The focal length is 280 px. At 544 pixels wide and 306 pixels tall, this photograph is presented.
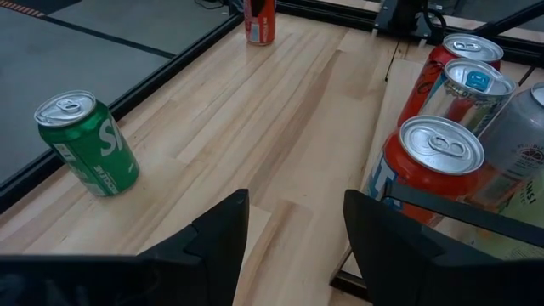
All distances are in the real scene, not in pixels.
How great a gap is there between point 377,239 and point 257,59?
0.537 m

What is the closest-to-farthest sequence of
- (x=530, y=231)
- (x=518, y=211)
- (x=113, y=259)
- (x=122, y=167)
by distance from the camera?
(x=113, y=259), (x=530, y=231), (x=518, y=211), (x=122, y=167)

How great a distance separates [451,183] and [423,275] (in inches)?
5.56

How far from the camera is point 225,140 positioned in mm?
415

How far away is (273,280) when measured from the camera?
11.23 inches

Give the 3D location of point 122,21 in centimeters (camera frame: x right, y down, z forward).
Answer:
(-137.6, -122.0, 248.3)

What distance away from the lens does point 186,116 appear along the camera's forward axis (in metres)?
0.449

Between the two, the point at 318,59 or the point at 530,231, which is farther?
the point at 318,59

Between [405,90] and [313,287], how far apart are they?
12.82 inches

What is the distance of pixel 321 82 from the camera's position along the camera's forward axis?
0.518 m

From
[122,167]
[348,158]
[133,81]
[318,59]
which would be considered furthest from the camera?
[133,81]

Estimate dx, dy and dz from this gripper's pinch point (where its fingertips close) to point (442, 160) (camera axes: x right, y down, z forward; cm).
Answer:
(10.0, -1.6, 6.9)

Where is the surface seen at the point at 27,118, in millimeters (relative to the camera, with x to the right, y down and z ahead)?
(-1480, -223, 1637)

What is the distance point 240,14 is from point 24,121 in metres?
1.705

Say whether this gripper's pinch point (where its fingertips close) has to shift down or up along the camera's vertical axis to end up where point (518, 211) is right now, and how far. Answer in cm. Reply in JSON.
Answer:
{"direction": "down", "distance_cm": 2.2}

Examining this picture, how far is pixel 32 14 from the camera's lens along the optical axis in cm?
255.3

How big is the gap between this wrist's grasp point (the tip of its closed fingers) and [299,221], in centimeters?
22.9

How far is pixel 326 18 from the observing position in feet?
2.243

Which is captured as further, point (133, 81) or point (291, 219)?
point (133, 81)

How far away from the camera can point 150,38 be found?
7.514ft

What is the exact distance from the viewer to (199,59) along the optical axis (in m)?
0.566

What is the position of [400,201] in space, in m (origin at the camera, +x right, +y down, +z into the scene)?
(0.072, 0.026, 0.156)

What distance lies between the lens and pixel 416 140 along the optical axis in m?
0.190

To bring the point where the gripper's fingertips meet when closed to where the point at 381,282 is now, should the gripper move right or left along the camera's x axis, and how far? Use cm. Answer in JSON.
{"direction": "right", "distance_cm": 2.1}

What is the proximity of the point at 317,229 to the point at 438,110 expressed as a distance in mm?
178

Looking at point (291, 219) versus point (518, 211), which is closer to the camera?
point (518, 211)

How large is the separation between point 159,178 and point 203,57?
0.310 m
